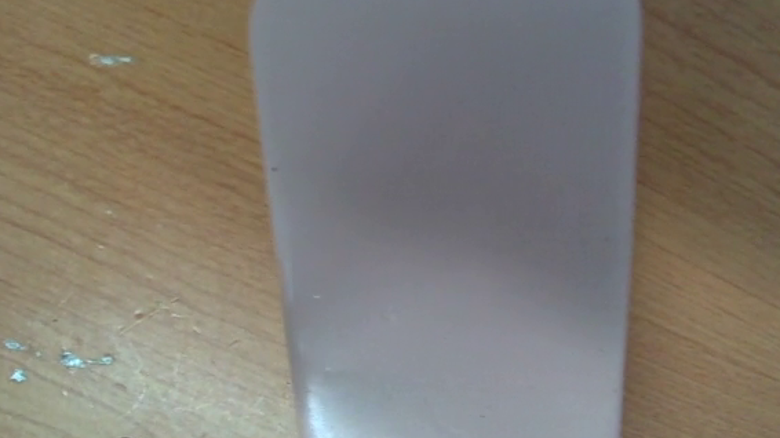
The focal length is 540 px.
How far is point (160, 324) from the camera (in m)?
0.14
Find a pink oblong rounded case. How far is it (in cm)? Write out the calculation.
Location: (444, 255)
Edges: (284, 282), (629, 282)
Size in pixels = 629 - 284 = 345 px
Actual size ≈ 6.7 cm
Distance from the camera = focal length · actual size / size in pixels = 540 · 6.7 / 345 = 10.5 cm
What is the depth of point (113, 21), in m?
0.12
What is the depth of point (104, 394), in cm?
14.9
